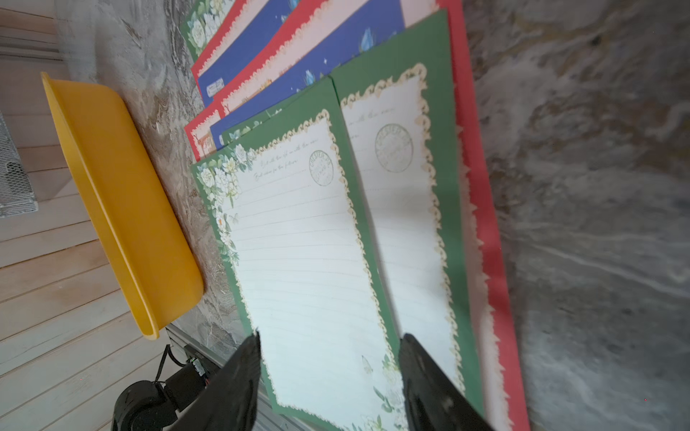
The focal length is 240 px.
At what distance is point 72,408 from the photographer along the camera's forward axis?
0.566 m

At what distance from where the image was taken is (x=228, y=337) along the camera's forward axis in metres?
0.348

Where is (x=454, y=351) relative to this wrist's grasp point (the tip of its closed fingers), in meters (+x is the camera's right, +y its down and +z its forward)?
(0.060, 0.013, 0.023)

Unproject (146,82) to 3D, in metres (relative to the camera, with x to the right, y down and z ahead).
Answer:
(-0.213, -0.139, 0.278)

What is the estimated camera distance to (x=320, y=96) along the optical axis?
0.124 meters

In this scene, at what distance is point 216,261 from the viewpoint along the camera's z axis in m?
0.291

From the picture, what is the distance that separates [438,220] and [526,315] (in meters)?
0.047

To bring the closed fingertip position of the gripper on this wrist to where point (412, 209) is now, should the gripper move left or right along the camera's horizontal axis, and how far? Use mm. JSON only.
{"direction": "right", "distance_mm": 36}

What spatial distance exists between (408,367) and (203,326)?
1.449ft

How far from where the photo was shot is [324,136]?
5.11 inches

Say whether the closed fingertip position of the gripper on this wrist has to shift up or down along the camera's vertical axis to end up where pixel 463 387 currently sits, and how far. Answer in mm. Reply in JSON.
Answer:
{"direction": "down", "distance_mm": 31}

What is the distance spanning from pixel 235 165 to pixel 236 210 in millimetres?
41

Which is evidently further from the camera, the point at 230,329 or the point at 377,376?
the point at 230,329

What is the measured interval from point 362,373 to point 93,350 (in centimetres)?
78.2

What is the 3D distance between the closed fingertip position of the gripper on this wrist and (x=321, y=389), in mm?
147

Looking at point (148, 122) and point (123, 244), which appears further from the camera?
point (148, 122)

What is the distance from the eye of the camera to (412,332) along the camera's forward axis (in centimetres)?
13.1

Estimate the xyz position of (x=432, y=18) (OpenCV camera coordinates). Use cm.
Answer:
(3.6, -6.3, 8.4)

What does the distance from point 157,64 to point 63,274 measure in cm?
64.4

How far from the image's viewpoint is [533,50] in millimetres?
73

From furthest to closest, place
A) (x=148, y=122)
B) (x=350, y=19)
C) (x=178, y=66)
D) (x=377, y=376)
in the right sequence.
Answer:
(x=148, y=122) → (x=178, y=66) → (x=377, y=376) → (x=350, y=19)

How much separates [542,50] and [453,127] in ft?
0.097

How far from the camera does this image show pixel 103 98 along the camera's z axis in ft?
1.027

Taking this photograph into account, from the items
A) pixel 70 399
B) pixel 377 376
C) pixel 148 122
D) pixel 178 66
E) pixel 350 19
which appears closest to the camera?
pixel 350 19

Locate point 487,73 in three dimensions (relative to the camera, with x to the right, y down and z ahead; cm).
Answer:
(5.3, -4.4, 8.1)

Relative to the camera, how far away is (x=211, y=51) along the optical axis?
0.176 metres

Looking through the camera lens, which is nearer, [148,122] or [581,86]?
[581,86]
